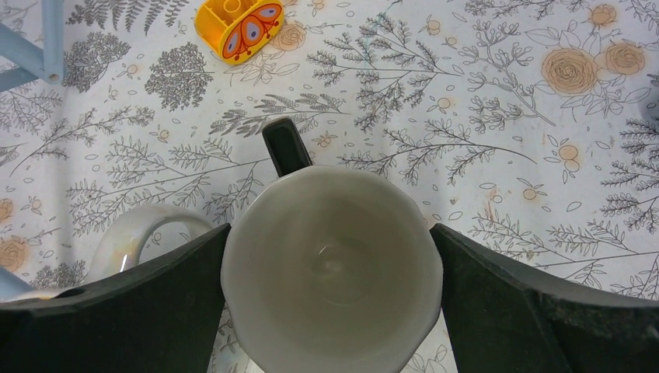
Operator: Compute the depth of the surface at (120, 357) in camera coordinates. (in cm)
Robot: Looks like 7.0cm.
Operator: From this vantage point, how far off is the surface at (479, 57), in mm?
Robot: Estimated at 260mm.
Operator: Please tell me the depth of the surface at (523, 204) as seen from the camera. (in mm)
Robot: Maybe 232mm.
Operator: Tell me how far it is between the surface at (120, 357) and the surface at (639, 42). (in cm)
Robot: About 36.0cm apart.
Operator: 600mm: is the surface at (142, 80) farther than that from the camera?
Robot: no
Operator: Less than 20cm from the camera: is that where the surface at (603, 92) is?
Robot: no
